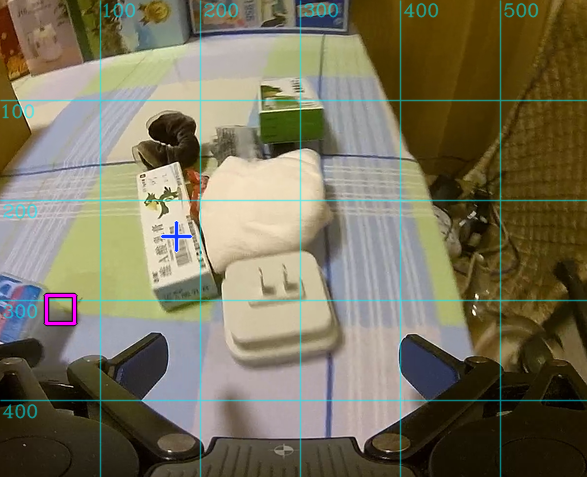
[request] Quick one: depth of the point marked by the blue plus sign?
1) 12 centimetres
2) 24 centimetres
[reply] 2
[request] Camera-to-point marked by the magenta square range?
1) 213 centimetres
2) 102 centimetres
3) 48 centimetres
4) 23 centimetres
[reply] 4
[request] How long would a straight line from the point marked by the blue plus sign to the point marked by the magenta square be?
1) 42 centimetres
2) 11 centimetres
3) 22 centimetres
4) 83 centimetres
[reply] 2
